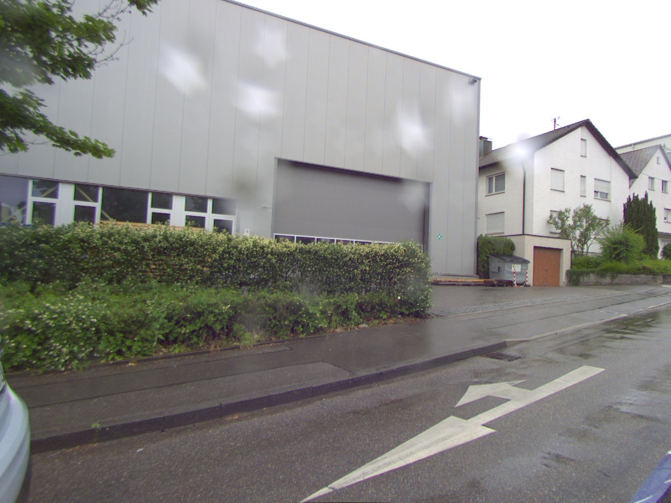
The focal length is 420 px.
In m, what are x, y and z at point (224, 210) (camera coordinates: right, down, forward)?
(-4.45, -1.59, 16.92)

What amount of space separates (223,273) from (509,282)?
1638 centimetres

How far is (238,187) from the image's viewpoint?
56.0ft

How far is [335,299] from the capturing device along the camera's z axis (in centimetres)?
768

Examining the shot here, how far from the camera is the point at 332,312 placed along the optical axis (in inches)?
303

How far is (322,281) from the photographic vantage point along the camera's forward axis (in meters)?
8.28

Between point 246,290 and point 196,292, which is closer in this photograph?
point 196,292

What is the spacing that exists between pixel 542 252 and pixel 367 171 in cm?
1139

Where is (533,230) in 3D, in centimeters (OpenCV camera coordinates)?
(1264, -127, 2622)

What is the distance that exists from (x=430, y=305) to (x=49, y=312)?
8.22 m

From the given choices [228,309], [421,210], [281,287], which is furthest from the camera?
[421,210]

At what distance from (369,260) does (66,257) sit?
536 cm

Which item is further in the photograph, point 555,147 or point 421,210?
point 555,147

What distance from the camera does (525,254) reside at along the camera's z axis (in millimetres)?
22361

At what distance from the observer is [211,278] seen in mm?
7772

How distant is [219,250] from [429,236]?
15100 millimetres

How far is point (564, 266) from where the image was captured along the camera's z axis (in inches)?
931

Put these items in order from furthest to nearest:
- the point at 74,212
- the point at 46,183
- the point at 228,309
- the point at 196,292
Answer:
the point at 46,183 > the point at 74,212 > the point at 196,292 > the point at 228,309

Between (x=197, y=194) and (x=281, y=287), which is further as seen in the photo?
(x=197, y=194)

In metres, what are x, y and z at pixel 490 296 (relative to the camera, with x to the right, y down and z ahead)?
(5.20, 1.45, 13.87)

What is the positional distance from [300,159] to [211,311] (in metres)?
12.8

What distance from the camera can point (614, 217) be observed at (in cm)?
2955

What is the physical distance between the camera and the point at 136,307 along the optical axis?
19.3 ft
